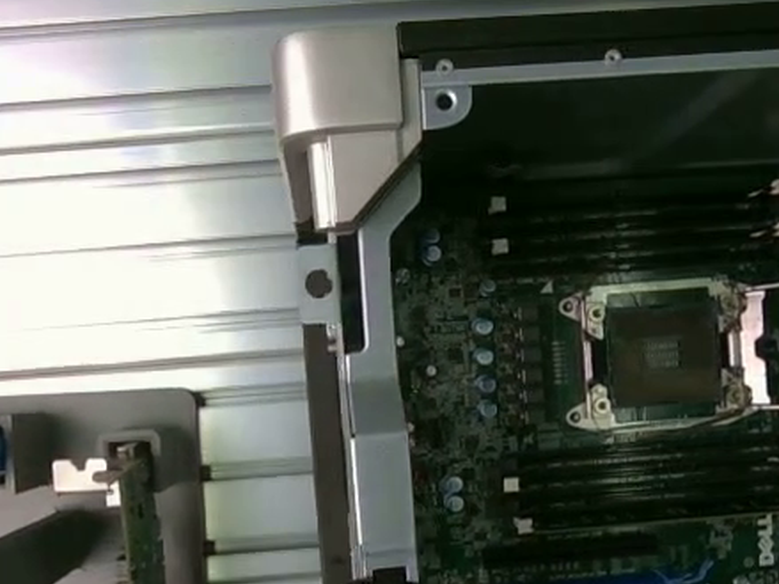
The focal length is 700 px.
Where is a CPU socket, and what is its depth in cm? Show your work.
Pixel: (660, 350)
Edge pixels: (581, 358), (739, 350)
Size in the image = sqrt((739 - 581)^2 + (358 - 350)^2) = 158 px
Physical size: about 8.1 cm
Distance = focal length * physical size / size in the image = 700 * 8.1 / 158 = 35.9 cm
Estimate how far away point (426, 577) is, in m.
0.35
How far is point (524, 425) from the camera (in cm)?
35.4
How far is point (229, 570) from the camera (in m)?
0.37
